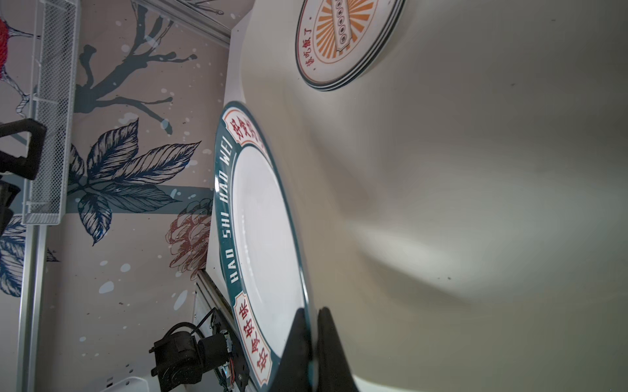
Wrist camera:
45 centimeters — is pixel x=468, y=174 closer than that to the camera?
yes
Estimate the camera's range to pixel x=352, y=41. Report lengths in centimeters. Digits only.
27.6
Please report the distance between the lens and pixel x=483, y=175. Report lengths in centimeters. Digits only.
17.9
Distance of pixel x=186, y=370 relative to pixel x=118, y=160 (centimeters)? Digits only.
51.9
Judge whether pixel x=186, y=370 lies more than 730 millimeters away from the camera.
no
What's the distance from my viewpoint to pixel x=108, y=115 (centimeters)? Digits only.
56.8
